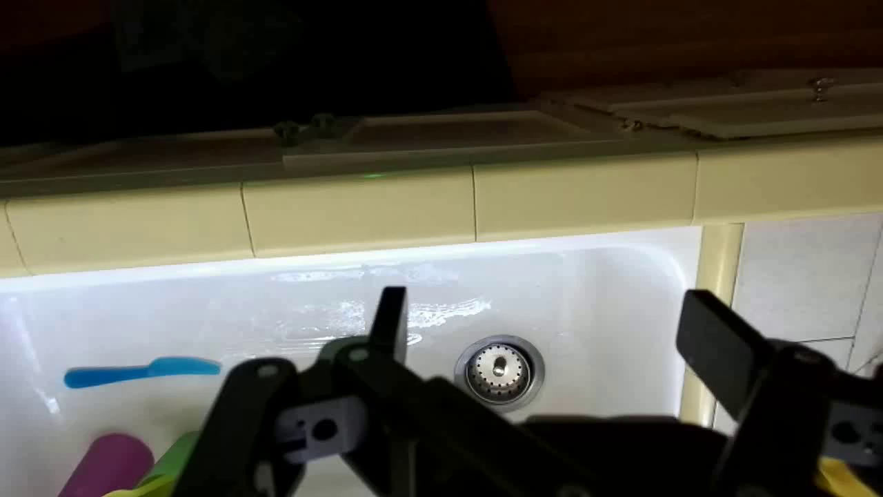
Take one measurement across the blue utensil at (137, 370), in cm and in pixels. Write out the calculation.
Actual span ≈ 17.2 cm
Opposite edges: (64, 378), (217, 363)
Span in the image = √((217 - 64)² + (378 - 363)²) = 154 px
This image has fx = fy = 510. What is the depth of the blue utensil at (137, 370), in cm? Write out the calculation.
Distance = focal length · actual span / span in the image = 510 · 17.2 / 154 = 57.0 cm
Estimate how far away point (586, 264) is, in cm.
55.9
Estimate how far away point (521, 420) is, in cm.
65.0
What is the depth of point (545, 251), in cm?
54.4
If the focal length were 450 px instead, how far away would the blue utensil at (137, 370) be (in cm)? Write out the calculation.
Distance = focal length · actual span / span in the image = 450 · 17.2 / 154 = 50.3 cm
